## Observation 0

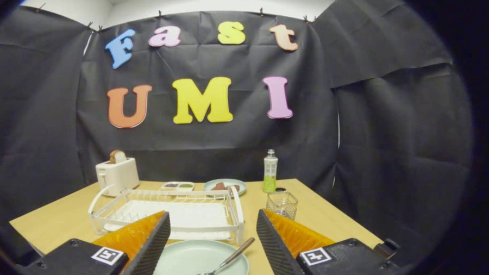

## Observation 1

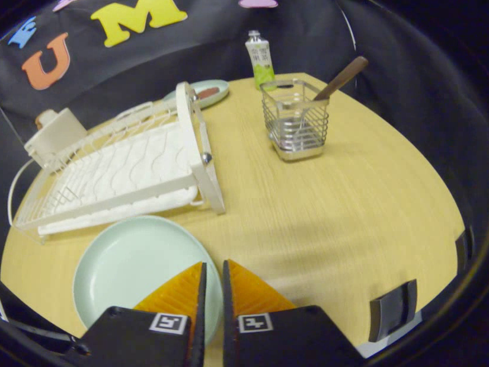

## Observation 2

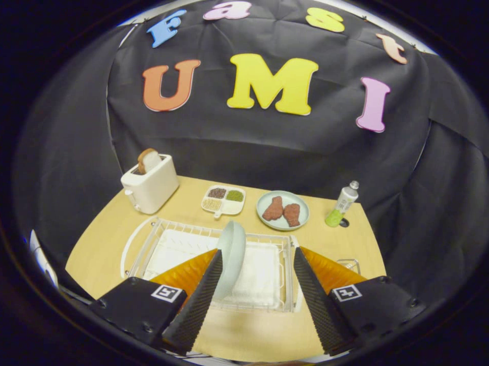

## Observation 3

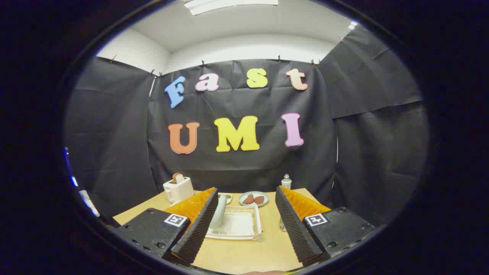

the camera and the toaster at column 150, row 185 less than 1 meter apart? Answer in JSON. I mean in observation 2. {"answer": true}
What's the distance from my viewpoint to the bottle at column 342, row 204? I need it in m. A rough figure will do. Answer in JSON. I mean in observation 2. {"answer_m": 0.46}
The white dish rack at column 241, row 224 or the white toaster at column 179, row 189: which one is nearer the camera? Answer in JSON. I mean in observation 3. {"answer": "white dish rack"}
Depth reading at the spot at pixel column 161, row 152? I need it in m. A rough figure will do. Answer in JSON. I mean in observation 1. {"answer_m": 0.34}
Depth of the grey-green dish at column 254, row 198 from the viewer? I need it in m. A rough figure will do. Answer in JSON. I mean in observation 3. {"answer_m": 0.67}
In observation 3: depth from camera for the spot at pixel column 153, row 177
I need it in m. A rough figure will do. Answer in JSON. {"answer_m": 0.83}
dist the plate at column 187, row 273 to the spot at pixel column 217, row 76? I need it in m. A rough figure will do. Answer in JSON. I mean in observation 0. {"answer_m": 1.03}
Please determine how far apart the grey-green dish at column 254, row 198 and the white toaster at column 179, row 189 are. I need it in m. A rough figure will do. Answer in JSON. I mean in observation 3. {"answer_m": 0.46}
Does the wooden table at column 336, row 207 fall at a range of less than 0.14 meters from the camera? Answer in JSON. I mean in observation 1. {"answer": false}
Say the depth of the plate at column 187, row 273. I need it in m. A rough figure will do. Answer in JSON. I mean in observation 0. {"answer_m": 0.21}
